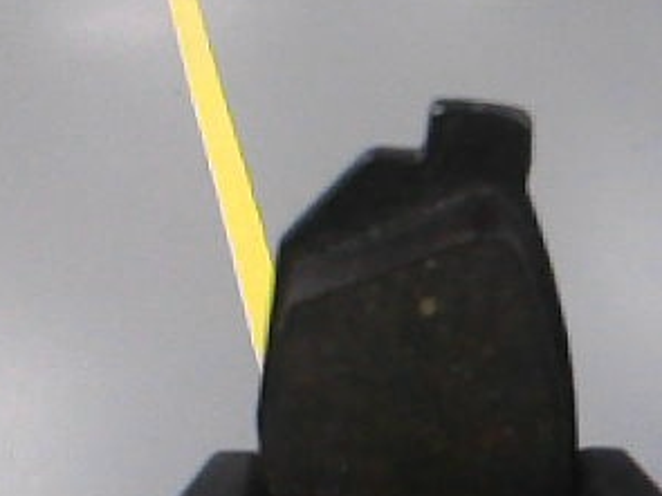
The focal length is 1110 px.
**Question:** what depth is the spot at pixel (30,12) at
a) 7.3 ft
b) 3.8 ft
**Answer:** a

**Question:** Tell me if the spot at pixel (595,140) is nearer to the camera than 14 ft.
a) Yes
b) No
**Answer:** a

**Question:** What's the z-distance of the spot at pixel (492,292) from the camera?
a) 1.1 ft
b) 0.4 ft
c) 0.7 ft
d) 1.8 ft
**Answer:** b

